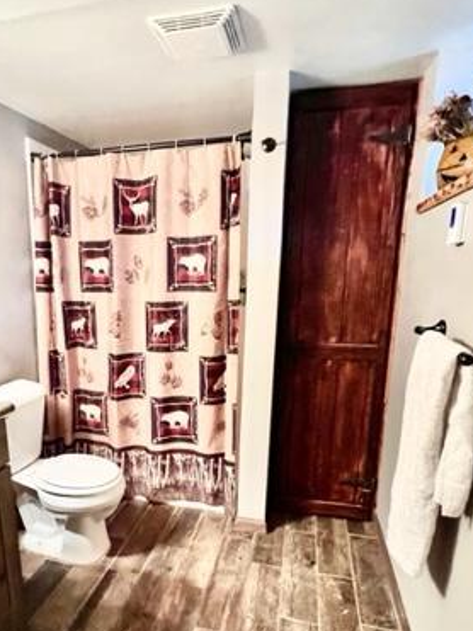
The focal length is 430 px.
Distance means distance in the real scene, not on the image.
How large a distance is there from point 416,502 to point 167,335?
1.35 meters

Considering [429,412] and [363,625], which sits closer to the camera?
[429,412]

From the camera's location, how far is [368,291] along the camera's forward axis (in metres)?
2.18

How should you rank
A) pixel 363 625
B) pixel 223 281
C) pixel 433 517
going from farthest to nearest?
pixel 223 281, pixel 363 625, pixel 433 517

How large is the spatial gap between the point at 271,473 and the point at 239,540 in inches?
15.6

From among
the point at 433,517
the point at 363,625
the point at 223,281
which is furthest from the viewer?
the point at 223,281

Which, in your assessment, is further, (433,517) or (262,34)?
(262,34)

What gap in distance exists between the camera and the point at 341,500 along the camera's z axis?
2250 millimetres

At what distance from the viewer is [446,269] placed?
5.05 ft

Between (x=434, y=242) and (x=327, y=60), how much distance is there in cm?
83

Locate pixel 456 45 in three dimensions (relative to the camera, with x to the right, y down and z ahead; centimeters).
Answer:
(78, -97, 187)

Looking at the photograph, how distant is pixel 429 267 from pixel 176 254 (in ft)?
3.54

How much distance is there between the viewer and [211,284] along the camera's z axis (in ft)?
6.93

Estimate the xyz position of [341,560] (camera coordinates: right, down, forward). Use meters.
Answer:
(0.46, 1.11, 1.91)

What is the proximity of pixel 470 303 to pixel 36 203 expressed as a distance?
6.40 ft

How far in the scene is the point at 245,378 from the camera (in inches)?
81.6

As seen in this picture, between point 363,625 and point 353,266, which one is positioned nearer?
point 363,625

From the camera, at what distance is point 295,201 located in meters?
2.17

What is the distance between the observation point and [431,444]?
3.82 feet

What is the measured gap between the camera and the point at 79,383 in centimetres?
227

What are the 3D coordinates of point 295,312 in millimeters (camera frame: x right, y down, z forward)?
(268, 1, 2197)

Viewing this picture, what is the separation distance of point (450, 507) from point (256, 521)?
123 centimetres

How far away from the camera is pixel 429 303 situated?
168cm
